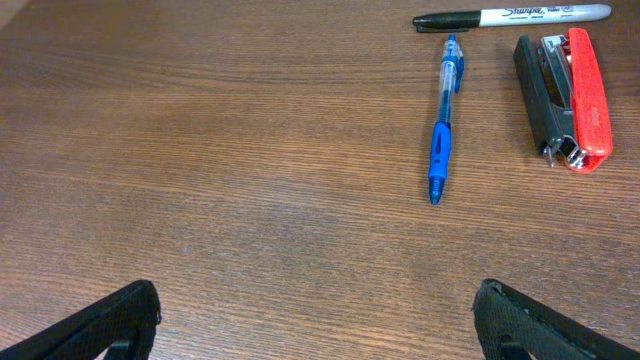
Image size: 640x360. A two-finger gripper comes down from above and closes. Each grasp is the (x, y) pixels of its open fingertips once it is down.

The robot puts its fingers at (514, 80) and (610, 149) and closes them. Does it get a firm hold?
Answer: No

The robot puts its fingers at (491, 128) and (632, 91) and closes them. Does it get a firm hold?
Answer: Yes

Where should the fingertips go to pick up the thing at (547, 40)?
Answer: [[506, 101], [612, 99]]

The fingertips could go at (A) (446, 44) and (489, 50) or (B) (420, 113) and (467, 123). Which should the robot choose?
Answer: B

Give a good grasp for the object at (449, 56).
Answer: [[420, 110], [467, 114]]

